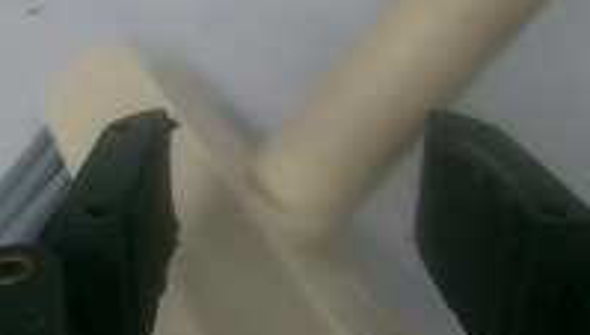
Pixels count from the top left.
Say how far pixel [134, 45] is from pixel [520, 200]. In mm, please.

Pixel [520, 200] lies at a distance from pixel [134, 45] of about 140 mm.

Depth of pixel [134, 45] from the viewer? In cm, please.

From the lens, pixel [134, 45] is about 18.9 cm away.

